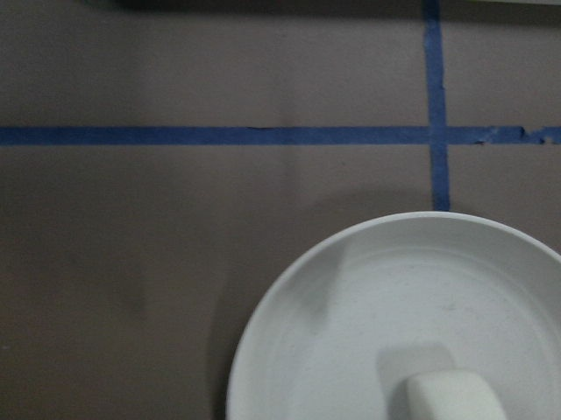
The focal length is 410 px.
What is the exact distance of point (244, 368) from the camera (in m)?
0.20

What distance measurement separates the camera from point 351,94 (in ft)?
0.74

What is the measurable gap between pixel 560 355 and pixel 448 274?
73 millimetres

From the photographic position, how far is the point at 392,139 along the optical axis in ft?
0.74

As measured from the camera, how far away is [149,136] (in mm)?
220

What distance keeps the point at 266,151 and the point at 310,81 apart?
0.151ft

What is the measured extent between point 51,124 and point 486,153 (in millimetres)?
238

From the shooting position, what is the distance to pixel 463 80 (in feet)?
0.74

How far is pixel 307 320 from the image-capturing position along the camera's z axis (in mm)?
211

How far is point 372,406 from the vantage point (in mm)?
212

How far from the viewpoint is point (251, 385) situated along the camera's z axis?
202mm

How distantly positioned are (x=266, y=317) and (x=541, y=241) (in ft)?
0.51

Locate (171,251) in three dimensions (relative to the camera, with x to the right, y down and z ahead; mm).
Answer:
(-58, 21, 218)

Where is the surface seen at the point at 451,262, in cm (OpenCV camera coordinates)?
(9.1, 2.7, 21.6)

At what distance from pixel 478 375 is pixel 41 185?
0.25 meters

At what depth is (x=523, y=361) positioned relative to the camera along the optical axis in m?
0.21

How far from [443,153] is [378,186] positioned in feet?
0.14

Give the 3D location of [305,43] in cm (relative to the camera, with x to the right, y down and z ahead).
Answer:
(1.4, -9.3, 22.4)
